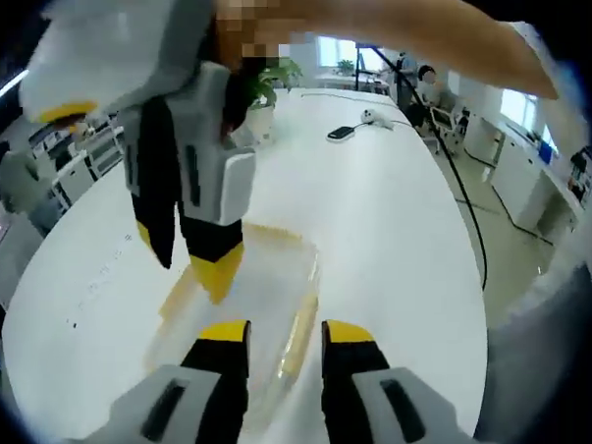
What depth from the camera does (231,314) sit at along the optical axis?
0.20 m

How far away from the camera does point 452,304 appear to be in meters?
0.19

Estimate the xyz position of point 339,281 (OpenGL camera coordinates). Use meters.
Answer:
(0.051, -0.069, -0.233)

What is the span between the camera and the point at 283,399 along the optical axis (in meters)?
0.14

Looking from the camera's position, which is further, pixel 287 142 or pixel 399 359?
pixel 287 142

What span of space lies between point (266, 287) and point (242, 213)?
0.524ft

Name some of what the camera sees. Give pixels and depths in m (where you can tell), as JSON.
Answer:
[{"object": "cable", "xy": [470, 208]}, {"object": "potted plant", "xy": [270, 79], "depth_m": 0.428}, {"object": "container", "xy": [275, 276], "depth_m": 0.242}]

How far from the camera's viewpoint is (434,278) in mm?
219

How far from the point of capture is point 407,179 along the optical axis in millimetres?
383

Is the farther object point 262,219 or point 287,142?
point 287,142

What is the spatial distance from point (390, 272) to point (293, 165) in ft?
0.98

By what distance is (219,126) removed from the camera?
70mm

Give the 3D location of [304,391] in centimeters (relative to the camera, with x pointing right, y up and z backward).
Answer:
(1.0, -15.7, -14.5)

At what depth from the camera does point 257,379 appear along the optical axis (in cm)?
15.4

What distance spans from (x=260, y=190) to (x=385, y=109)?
852 mm

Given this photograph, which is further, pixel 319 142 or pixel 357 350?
pixel 319 142

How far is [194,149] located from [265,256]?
8.06 inches

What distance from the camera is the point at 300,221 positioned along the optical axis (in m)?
0.31
